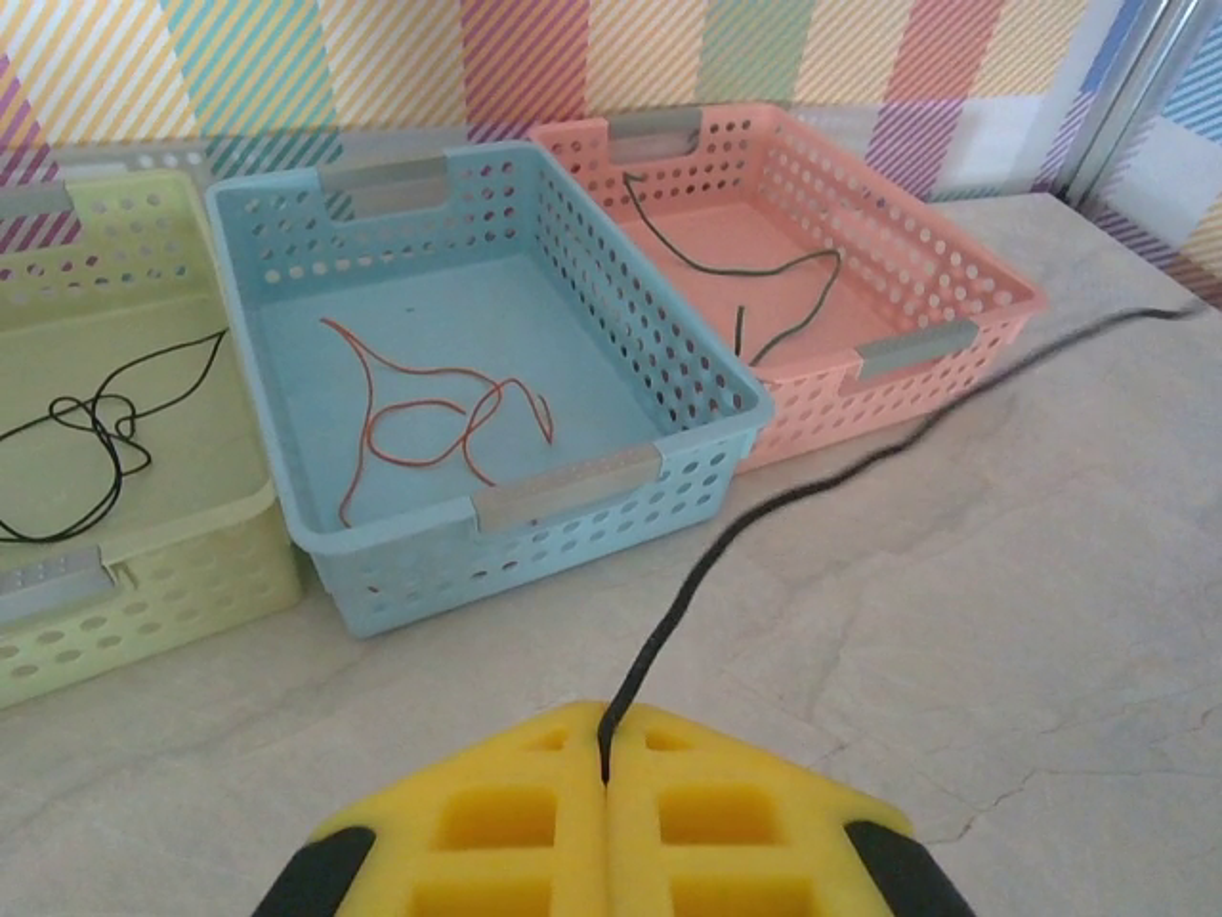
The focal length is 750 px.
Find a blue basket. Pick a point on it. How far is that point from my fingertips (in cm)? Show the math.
Where the fingertips would meet: at (606, 744), depth ≈ 9.3 cm
Blue basket: at (472, 256), depth ≈ 53.0 cm
Forward = object depth − fingertip depth = 53.0 − 9.3 = 43.7 cm
Right of the fingertips ≈ -9.1 cm
Down from the fingertips ≈ -18.0 cm
Total distance = √(forward² + right² + down²) = √(43.7² + (-9.1)² + (-18.0)²) = 48.1 cm
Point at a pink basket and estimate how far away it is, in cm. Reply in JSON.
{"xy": [745, 186], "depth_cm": 62.3}
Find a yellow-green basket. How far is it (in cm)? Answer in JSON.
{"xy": [193, 558], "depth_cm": 28.4}
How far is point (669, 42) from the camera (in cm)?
53.8
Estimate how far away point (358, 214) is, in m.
0.47
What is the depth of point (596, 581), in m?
0.36
